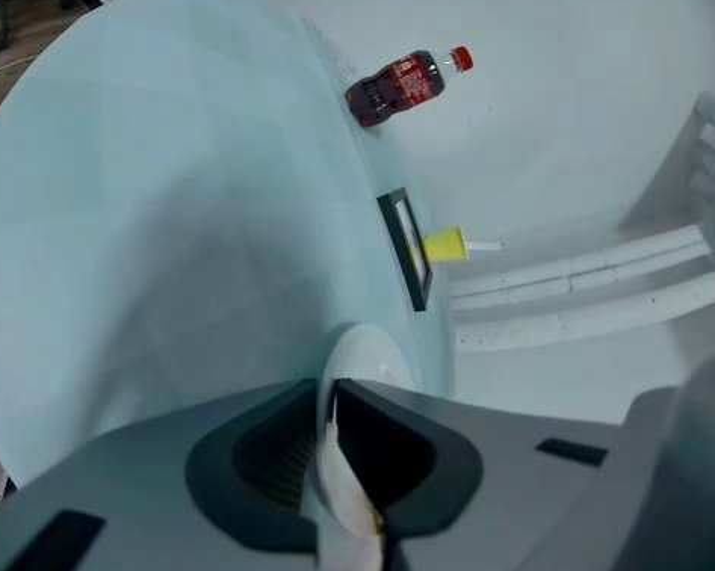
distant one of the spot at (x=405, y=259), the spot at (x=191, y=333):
the spot at (x=405, y=259)
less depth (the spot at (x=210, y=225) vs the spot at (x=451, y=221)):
the spot at (x=210, y=225)
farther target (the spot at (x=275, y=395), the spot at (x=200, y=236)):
the spot at (x=275, y=395)
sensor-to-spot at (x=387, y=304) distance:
215 mm
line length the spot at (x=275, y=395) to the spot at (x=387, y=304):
143 mm
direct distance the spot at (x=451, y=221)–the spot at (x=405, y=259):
743 mm
